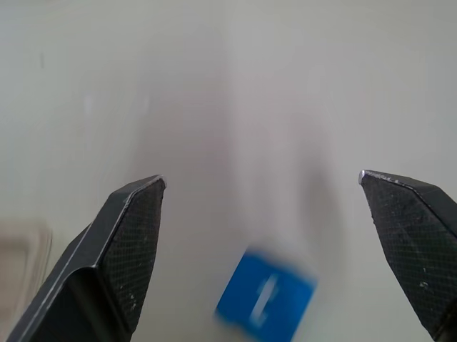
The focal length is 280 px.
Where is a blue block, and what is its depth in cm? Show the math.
Pixel: (265, 298)
Opposite edges: (229, 282), (301, 318)
Apparent size = √((301 - 229)² + (318 - 282)²) = 80 px
Physical size ≈ 3.3 cm
Depth = focal length × physical size / apparent size = 280 × 3.3 / 80 = 11.6 cm
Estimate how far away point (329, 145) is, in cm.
14.7
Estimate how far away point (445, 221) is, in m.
0.063
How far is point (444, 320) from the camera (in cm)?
6.3
